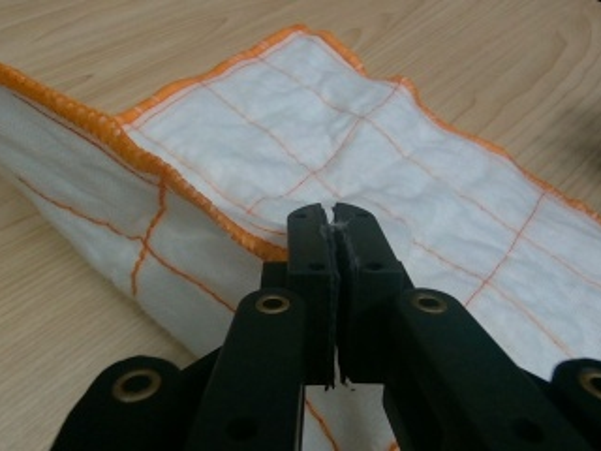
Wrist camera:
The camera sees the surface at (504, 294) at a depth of 16.8 cm.
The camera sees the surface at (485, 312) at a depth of 16.1 cm.
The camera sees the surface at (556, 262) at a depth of 18.2 cm.
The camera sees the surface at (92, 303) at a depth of 14.9 cm.
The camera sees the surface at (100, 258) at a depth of 14.5 cm.
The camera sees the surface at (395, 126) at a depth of 21.1 cm.
